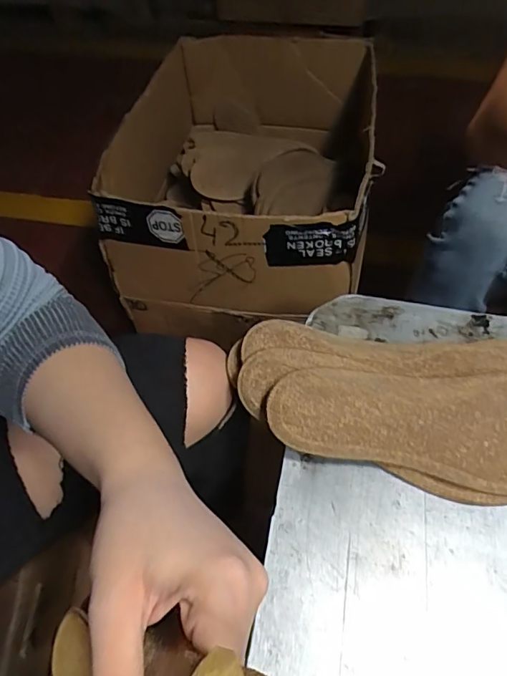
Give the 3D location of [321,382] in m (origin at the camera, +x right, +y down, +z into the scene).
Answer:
(0.050, 0.033, 0.358)

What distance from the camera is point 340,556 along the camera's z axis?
0.336 metres

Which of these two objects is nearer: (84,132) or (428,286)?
(428,286)

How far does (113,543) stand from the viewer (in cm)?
20.7

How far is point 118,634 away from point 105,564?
2.7 centimetres

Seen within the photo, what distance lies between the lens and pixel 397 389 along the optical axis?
366 mm

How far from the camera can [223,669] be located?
14.7 cm

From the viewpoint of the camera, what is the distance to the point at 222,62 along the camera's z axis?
99.0 centimetres

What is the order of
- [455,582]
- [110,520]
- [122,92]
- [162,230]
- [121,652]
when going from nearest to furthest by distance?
[121,652] → [110,520] → [455,582] → [162,230] → [122,92]

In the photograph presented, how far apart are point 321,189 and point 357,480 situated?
0.530 metres

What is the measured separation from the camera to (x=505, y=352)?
15.70 inches

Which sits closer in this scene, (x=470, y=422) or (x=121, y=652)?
(x=121, y=652)

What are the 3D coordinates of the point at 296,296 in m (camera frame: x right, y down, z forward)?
(0.062, -0.060, 0.694)

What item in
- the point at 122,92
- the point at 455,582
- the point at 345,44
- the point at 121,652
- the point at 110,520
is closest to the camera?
the point at 121,652

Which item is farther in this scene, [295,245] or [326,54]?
[326,54]

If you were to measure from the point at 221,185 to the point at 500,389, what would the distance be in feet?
1.852

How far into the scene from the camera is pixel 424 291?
0.574 m

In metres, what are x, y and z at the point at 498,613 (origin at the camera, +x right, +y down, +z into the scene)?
(0.161, 0.181, 0.316)

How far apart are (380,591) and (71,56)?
1610 millimetres

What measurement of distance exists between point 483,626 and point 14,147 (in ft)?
5.254

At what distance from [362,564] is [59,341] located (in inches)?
10.22

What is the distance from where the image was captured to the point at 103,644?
0.601 ft

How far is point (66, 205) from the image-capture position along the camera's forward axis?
1.222 meters
